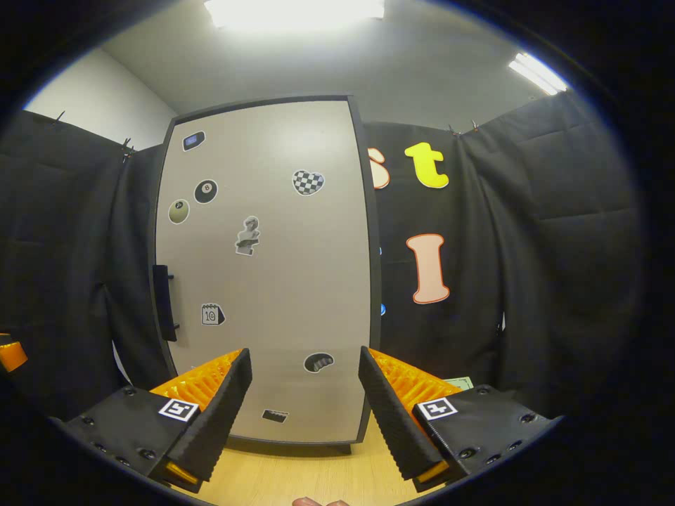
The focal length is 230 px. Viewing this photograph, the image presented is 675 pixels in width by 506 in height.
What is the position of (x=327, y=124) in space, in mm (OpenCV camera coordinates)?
(-9, -254, 331)

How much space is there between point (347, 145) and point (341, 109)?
9.7 centimetres

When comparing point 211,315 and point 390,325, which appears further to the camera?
point 390,325

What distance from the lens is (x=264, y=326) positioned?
314 mm

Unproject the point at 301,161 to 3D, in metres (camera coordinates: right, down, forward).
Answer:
(-0.052, -0.164, 0.326)

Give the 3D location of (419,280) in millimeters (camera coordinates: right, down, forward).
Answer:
(346, 125, 891)

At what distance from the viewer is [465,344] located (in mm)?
770

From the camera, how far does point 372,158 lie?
91.3 cm

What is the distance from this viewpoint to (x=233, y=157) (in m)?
0.321

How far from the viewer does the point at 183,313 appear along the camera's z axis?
30.4cm

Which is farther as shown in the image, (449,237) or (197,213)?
(449,237)

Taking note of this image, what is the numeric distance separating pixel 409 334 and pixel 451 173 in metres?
0.861

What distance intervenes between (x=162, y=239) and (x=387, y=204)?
31.93 inches

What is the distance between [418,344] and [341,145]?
0.954 metres

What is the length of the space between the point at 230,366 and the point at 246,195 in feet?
0.954

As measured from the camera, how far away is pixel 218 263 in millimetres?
312

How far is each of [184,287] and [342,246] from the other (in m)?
0.270

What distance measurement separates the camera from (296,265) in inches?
12.58

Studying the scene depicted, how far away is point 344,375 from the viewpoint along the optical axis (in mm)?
320

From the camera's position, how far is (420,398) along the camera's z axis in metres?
0.080
